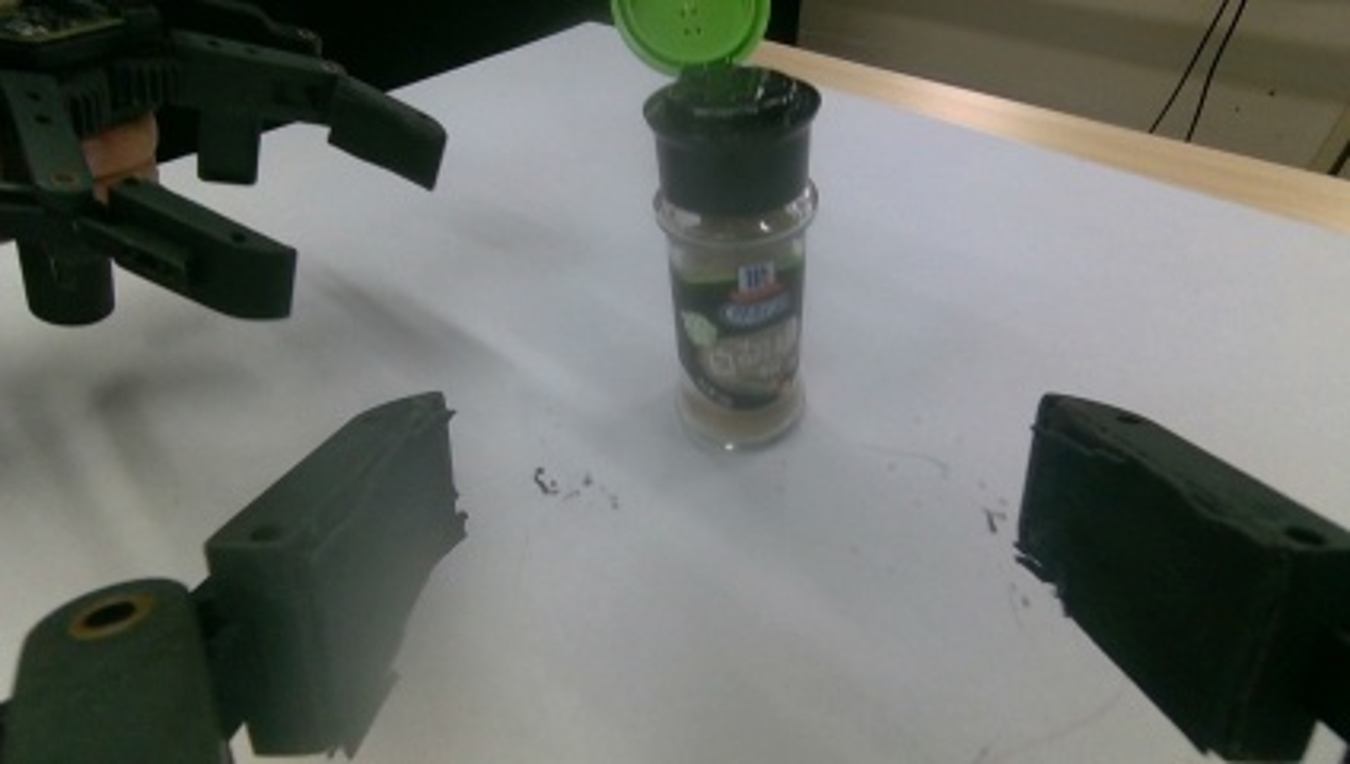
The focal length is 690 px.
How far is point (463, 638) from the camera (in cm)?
17.7
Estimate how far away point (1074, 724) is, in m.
0.152
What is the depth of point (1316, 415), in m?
0.210
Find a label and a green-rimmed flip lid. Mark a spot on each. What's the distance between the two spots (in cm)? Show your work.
Label: pixel (737, 313), depth ≈ 18.3 cm
Green-rimmed flip lid: pixel (682, 33), depth ≈ 17.4 cm
Offset across the image ≈ 7.1 cm
Depth offset = 18.3 − 17.4 = 0.9 cm
Straight-line distance = √(offset across the image² + depth offset²) = √(7.1² + 0.9²) = 7.2 cm
